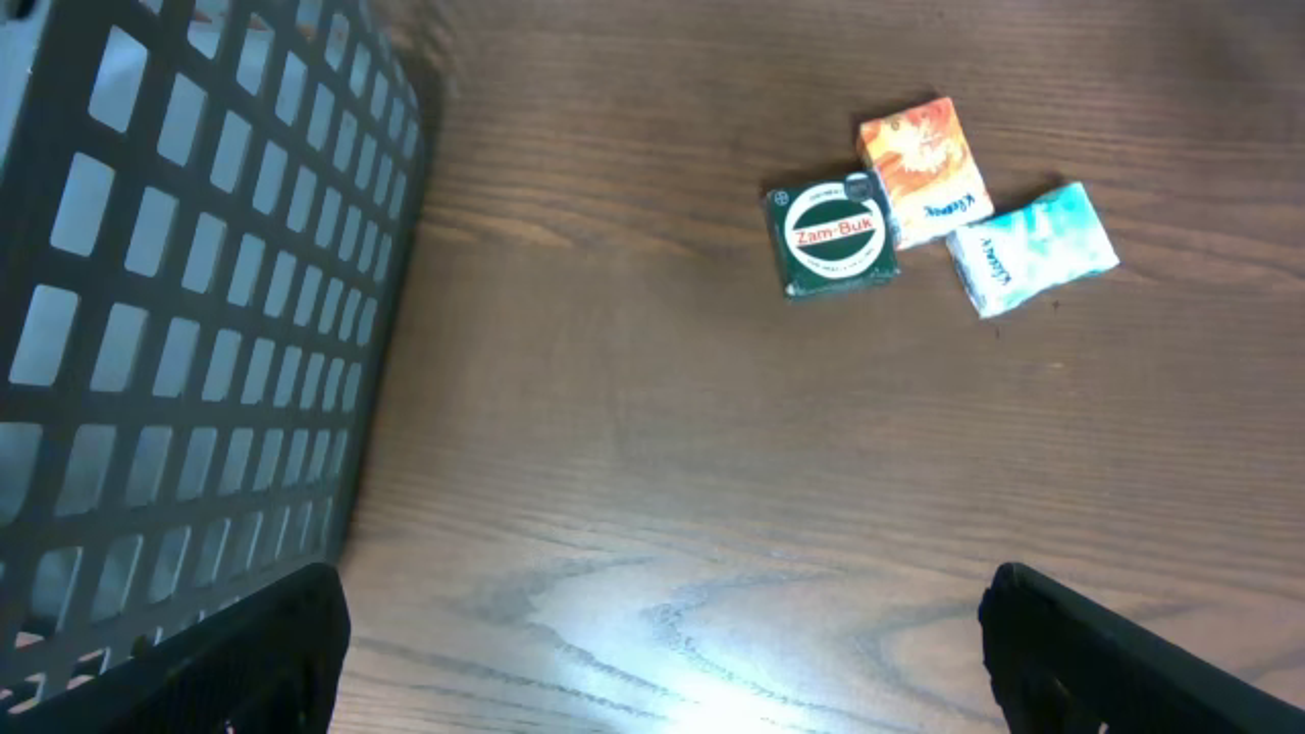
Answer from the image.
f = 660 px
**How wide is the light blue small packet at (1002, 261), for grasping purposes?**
44 mm

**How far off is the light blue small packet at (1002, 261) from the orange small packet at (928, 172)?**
64 mm

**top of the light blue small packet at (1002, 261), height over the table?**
34 mm

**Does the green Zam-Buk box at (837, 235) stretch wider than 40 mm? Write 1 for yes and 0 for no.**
1

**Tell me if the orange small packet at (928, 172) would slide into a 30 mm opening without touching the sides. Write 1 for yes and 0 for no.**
0

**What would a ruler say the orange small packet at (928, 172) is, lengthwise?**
71 mm

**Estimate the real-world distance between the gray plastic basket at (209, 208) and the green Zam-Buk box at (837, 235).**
293 mm

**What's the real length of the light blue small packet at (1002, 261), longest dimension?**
76 mm

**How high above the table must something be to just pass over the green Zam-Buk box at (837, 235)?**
26 mm

